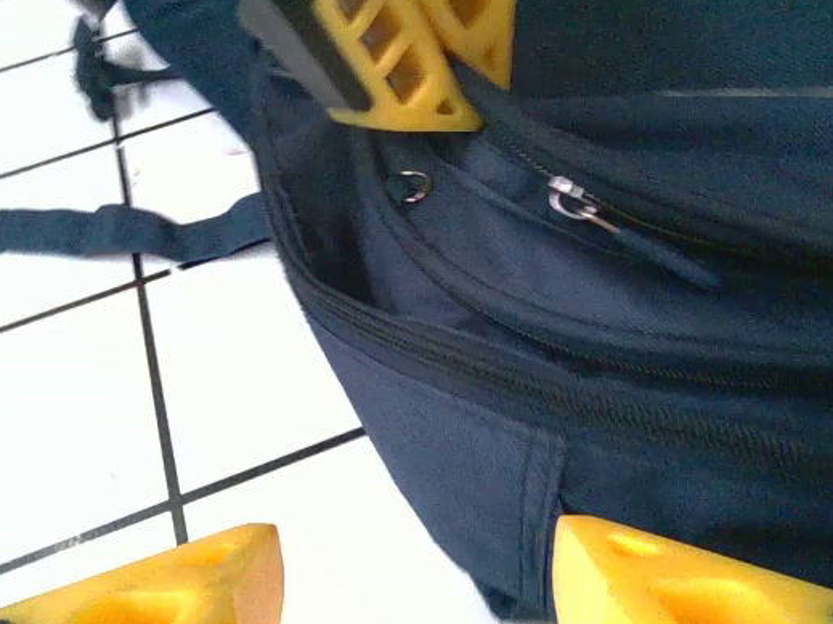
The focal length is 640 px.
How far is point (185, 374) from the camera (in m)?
0.232
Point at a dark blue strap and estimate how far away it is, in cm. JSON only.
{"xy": [117, 228], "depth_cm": 27.3}
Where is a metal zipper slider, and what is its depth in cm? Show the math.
Location: (646, 247)
Edges: (549, 186), (707, 289)
Size in the image = √((707 - 549)² + (289 - 186)²) = 189 px
Actual size ≈ 4.2 cm
Distance from the camera = focal length · actual size / size in the image = 640 · 4.2 / 189 = 14.2 cm
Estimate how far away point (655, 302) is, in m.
0.138
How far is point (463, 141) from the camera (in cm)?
16.6
